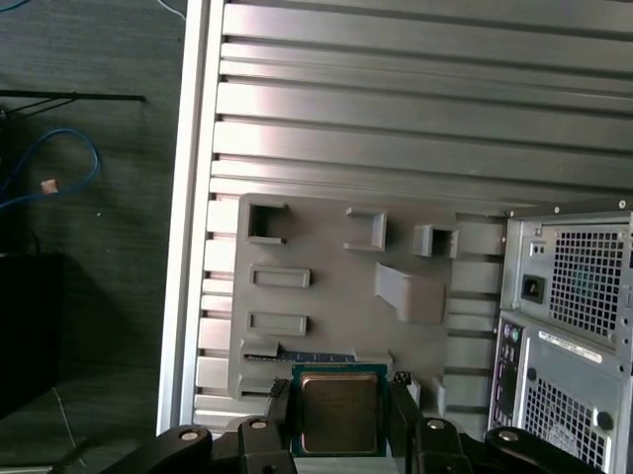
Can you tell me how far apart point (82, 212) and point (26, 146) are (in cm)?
27.6

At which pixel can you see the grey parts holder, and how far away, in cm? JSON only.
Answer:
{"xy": [326, 285], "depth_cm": 39.2}

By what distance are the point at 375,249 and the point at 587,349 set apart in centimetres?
17.3

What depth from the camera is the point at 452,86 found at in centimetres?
39.6

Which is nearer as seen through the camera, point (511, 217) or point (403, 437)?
point (403, 437)

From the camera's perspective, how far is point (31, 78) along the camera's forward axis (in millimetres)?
1231

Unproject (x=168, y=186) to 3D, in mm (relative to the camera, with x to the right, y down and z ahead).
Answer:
(-461, -177, 1230)

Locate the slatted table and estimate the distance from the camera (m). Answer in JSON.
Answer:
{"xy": [396, 118], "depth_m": 0.397}

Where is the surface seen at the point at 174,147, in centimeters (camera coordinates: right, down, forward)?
(-44.2, -29.9, 122.9)

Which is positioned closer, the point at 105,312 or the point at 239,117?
the point at 239,117

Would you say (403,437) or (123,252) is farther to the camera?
(123,252)

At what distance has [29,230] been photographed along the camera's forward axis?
4.026 ft

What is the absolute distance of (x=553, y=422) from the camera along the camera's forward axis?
298mm

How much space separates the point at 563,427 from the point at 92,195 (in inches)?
52.42

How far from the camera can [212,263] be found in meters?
0.397

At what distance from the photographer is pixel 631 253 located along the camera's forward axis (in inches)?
9.35

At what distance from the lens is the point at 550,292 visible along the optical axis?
337 millimetres

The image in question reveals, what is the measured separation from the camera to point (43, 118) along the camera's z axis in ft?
4.038

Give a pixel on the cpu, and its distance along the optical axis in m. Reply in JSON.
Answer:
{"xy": [339, 410], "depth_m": 0.150}

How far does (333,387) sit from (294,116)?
30.7 cm

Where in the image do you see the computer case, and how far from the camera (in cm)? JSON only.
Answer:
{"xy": [569, 296], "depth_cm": 31.5}
